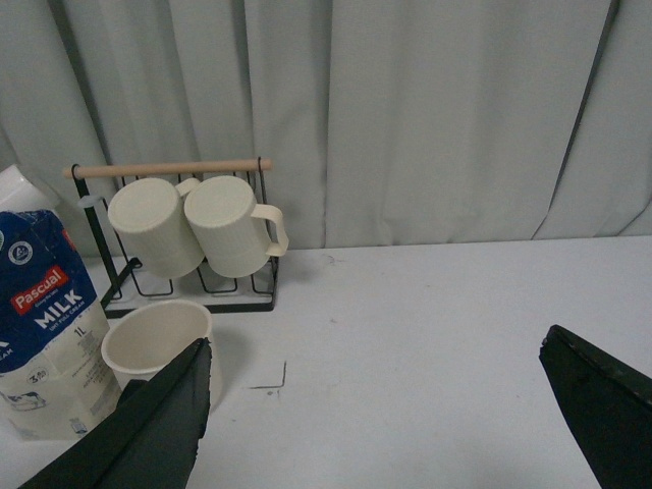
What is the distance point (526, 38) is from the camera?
1.519 feet

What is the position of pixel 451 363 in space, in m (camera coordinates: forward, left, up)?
(0.433, -0.134, -0.122)

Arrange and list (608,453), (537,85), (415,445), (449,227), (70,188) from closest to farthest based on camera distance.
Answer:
(608,453) → (415,445) → (537,85) → (70,188) → (449,227)

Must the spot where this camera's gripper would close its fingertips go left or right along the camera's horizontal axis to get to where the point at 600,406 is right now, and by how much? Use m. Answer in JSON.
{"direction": "right", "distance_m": 0.045}

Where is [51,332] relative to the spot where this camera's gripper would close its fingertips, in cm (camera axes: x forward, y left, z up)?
(20.2, 21.5, -4.0)

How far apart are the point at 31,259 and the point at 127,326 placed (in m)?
0.12

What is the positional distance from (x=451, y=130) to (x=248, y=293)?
0.34 m

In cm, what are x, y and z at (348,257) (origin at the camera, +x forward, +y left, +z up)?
(61.8, -3.4, -1.2)

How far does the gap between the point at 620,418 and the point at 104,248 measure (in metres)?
0.55

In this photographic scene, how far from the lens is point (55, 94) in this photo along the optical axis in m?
0.47

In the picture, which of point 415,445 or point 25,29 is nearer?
point 415,445

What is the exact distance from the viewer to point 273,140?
514 millimetres

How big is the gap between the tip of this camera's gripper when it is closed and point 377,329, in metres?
0.39

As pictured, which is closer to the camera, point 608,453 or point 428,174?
point 608,453

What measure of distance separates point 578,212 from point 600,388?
63.0cm

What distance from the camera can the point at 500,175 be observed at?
22.16 inches

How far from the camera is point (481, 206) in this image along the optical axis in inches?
23.43

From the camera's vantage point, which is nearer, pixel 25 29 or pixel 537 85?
pixel 25 29

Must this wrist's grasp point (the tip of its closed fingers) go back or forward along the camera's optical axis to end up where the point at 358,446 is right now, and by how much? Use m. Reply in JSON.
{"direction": "forward", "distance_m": 0.253}

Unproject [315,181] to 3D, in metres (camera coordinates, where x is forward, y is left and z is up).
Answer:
(0.563, 0.015, 0.094)

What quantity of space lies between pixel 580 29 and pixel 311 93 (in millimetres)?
316

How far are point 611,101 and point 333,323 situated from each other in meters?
0.44

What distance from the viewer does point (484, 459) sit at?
0.34 metres

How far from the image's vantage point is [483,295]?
53.1 cm

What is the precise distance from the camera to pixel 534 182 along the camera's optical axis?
22.50 inches

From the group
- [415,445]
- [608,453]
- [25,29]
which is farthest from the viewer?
[25,29]

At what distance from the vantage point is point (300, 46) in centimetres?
45.7
